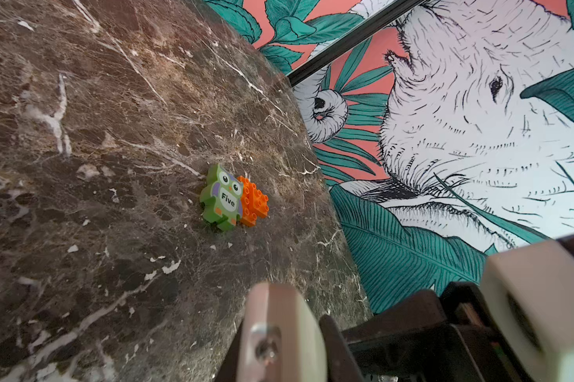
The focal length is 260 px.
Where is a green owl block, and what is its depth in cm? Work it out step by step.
Position in the image: (222, 192)
Endpoints: (215, 223), (231, 175)
Span in pixels = sqrt((231 - 215)**2 + (223 - 175)**2) = 51 px
Actual span ~ 6.5 cm
Distance from the camera = focal length * actual span / span in pixels = 260 * 6.5 / 51 = 33.1 cm
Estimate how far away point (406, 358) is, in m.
0.154
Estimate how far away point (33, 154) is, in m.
0.185
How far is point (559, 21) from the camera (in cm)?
60.0
